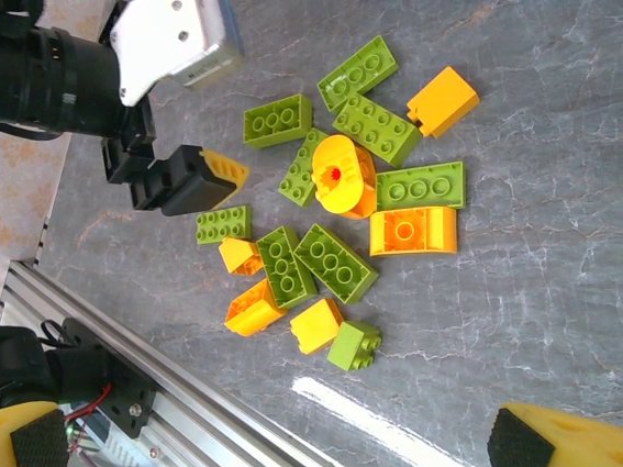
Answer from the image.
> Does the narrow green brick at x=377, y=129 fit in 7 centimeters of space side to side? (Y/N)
Y
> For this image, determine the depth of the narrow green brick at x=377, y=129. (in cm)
32.8 centimeters
